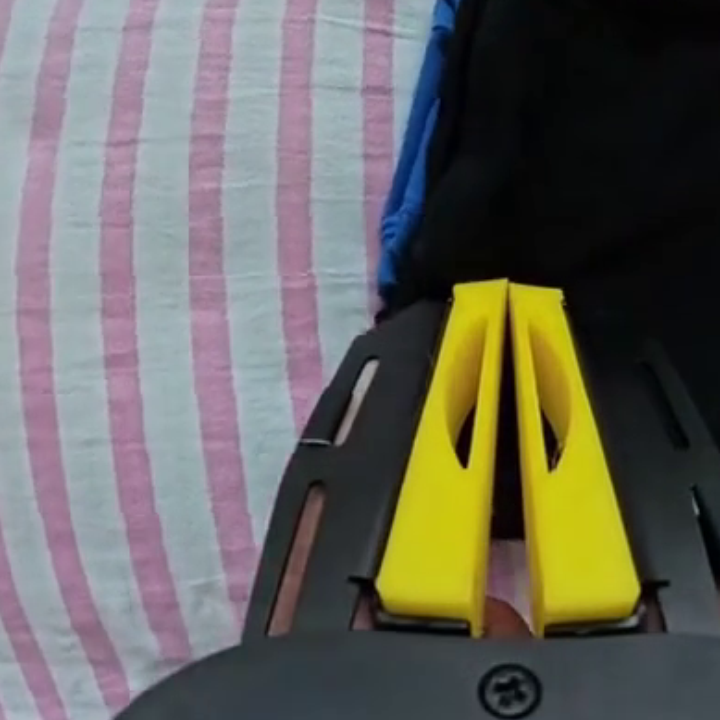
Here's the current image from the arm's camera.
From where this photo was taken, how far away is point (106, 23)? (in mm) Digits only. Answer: 191
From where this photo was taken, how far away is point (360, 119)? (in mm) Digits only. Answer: 210
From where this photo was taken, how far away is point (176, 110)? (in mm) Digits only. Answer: 199
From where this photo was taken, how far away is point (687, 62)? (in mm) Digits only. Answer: 179
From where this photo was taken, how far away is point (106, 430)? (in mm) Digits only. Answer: 199
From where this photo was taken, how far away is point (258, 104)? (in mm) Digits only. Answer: 204
